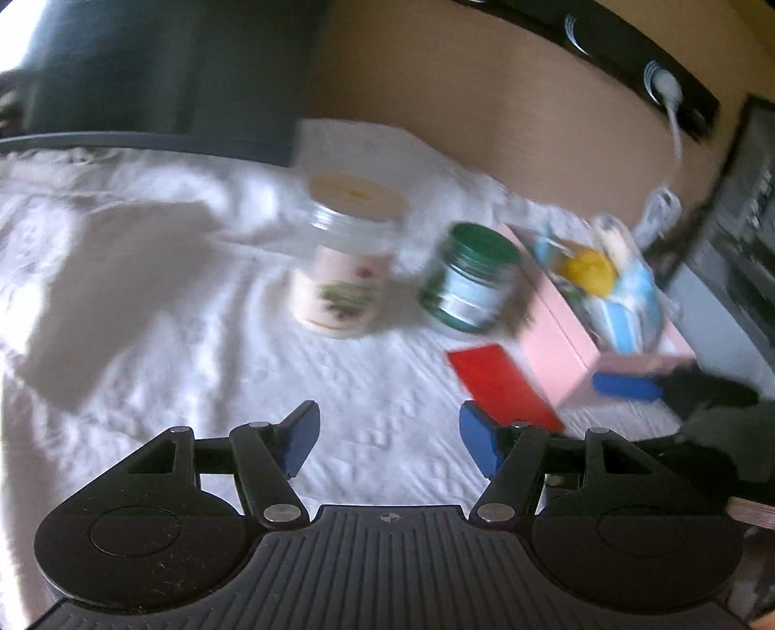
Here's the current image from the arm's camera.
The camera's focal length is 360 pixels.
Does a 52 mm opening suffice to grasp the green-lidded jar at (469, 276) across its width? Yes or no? no
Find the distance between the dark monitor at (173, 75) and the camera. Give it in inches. 8.9 in from the camera.
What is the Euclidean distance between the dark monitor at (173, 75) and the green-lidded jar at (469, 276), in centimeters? ~31.8 cm
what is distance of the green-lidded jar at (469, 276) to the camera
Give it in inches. It's about 10.5 in away.
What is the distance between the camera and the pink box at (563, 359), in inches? I'd estimate 10.3 in.
